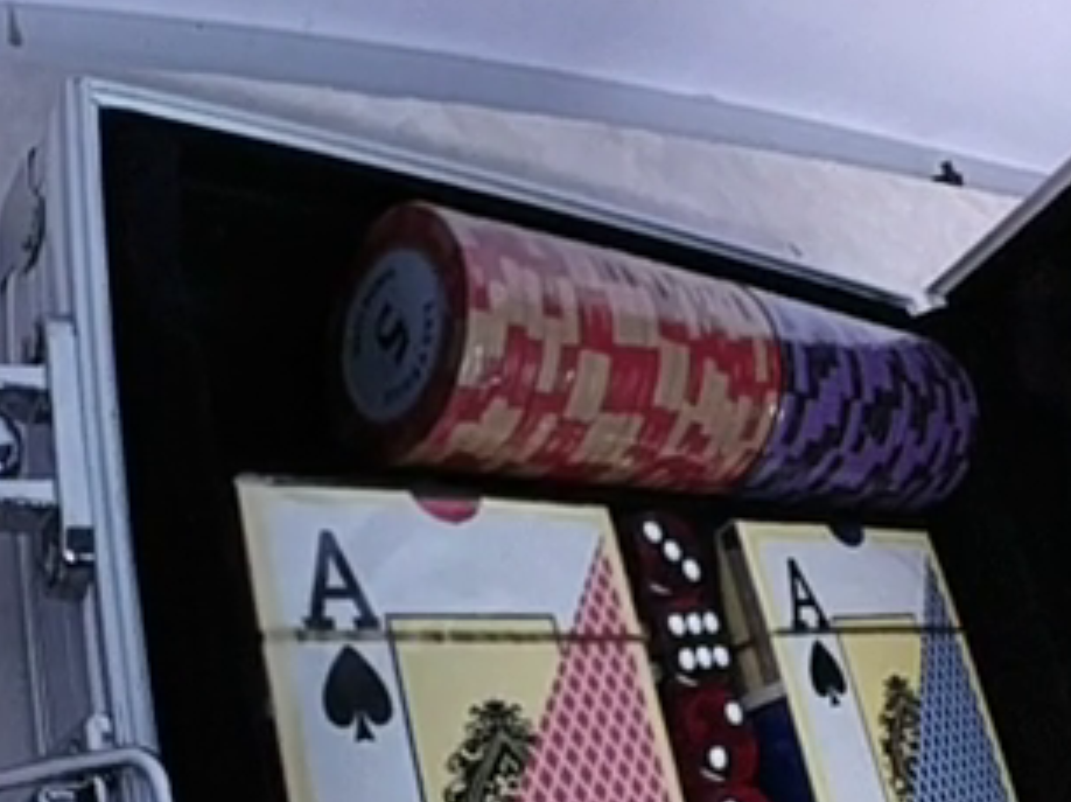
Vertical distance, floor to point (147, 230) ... 3.2 centimeters
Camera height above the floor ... 15.0 centimeters
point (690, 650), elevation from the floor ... 2.1 centimeters
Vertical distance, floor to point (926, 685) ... 2.6 centimeters
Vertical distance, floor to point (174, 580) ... 3.1 centimeters
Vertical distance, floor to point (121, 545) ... 3.3 centimeters
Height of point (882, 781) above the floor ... 2.7 centimeters
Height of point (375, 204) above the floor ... 2.9 centimeters
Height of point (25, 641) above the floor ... 0.0 centimeters
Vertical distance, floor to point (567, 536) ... 2.7 centimeters
